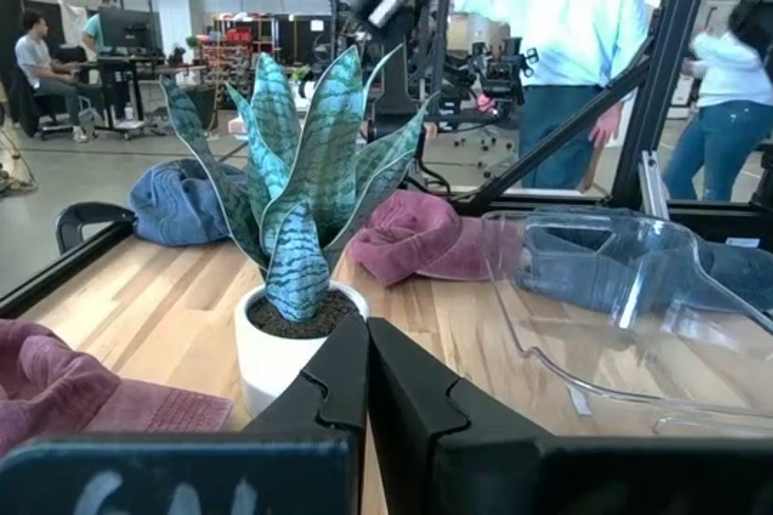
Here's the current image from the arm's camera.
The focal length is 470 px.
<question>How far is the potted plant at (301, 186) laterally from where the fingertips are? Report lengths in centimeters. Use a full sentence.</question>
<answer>The side-to-side move that centers the gripper on the potted plant at (301, 186) is 3 cm to the left.</answer>
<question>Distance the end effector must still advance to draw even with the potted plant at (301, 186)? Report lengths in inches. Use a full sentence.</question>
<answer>Along the tool axis, the potted plant at (301, 186) sits beyond the tool tip by 6 in.</answer>
